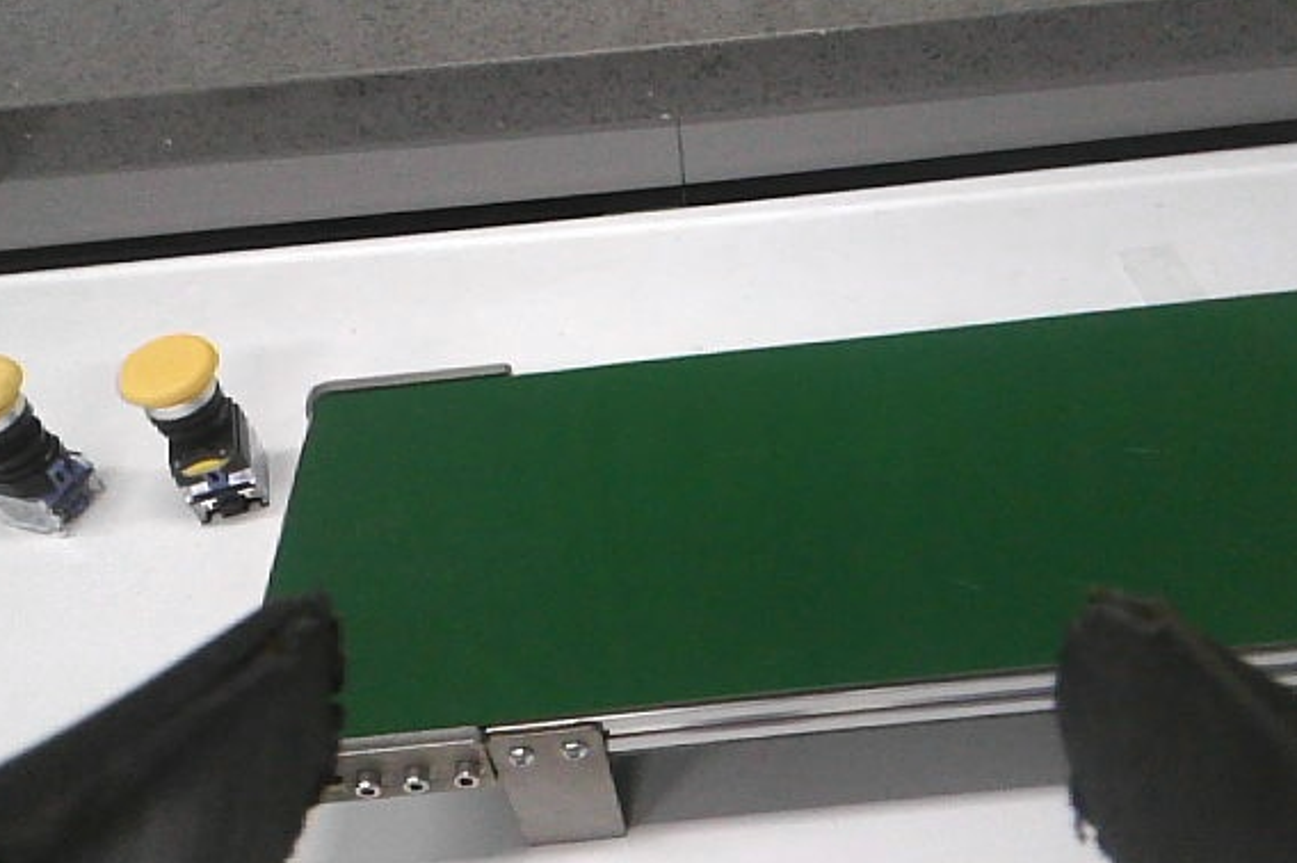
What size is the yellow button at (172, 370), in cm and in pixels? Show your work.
Physical span ≈ 3.6 cm
Endpoints: (122, 370), (215, 370)
Apparent span = 215 - 122 = 93 px
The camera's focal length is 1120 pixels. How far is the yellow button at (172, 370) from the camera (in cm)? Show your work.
Depth = focal length * physical span / apparent span = 1120 * 3.6 / 93 = 43.4 cm
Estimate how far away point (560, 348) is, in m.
0.54
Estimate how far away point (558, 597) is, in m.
0.36
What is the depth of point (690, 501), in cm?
38.1
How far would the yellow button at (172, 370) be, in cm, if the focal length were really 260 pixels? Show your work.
Depth = focal length * physical span / apparent span = 260 * 3.6 / 93 = 10.1 cm
